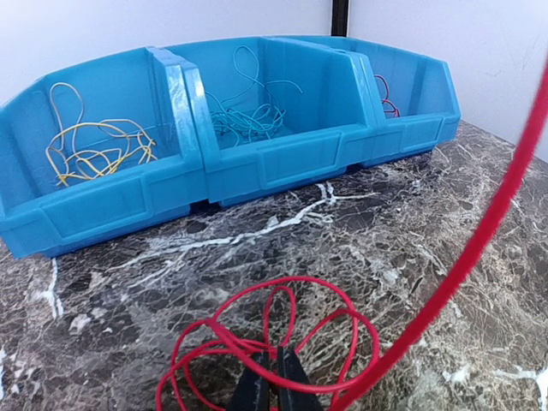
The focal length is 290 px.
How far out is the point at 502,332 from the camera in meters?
0.133

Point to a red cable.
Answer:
[462, 264]

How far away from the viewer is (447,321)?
14.7cm

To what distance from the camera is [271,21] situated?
1.801ft

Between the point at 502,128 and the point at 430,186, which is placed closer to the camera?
the point at 430,186

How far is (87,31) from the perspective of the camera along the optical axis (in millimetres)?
355

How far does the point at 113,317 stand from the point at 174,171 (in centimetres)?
9.9

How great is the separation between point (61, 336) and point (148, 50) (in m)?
0.286

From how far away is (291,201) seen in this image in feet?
0.806

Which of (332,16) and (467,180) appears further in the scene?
(332,16)

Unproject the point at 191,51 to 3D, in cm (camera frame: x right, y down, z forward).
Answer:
(-9.7, -19.9, 33.3)

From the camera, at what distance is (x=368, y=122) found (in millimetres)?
233

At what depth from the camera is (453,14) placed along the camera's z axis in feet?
1.362

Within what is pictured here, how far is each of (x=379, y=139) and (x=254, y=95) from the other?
22.2cm

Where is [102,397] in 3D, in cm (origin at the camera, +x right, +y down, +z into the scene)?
(-8.5, 9.9, 11.3)

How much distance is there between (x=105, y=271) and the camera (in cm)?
18.2

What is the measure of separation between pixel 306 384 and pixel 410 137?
267 millimetres

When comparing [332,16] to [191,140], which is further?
[332,16]
